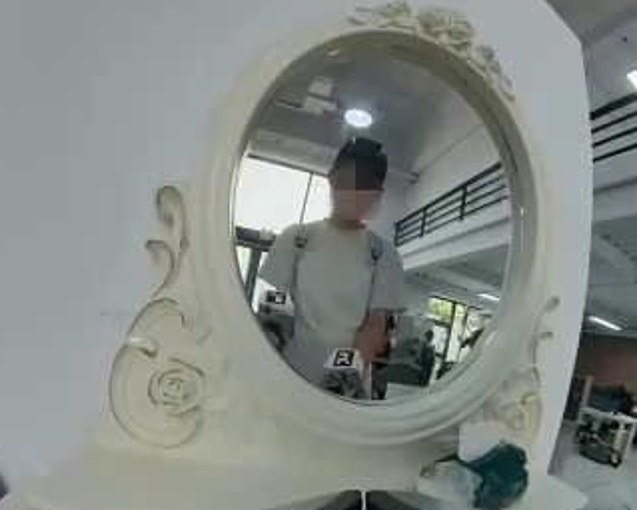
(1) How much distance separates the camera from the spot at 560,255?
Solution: About 18.2 in.
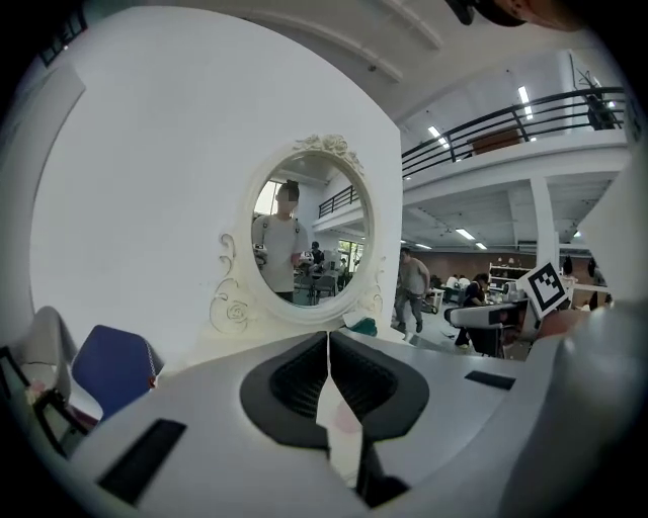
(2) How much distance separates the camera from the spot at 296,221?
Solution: About 20.4 in.
